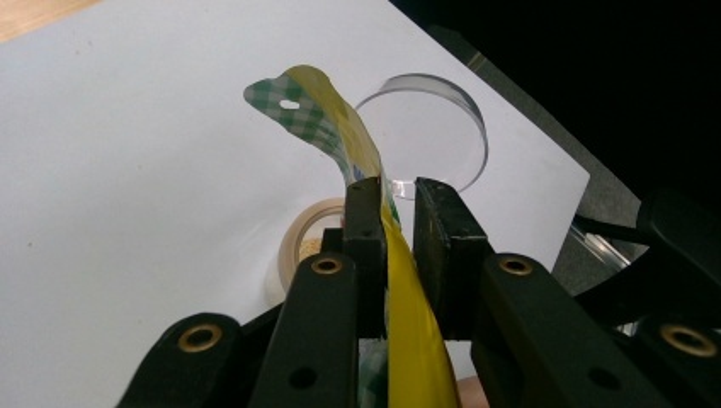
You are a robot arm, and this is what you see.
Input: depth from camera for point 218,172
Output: 31.2 cm
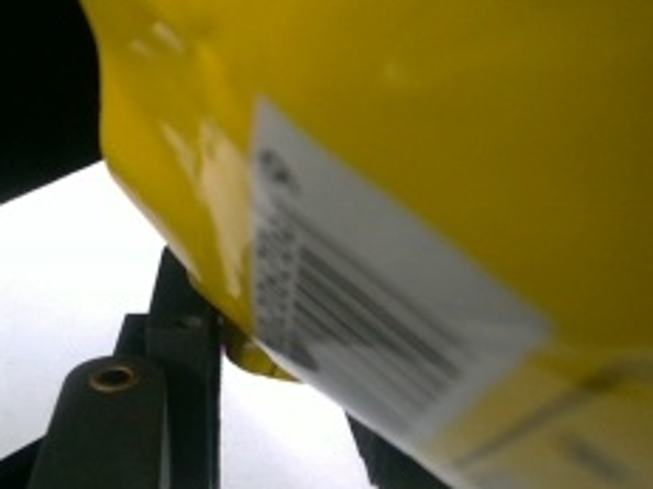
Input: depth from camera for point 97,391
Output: 7.1 cm
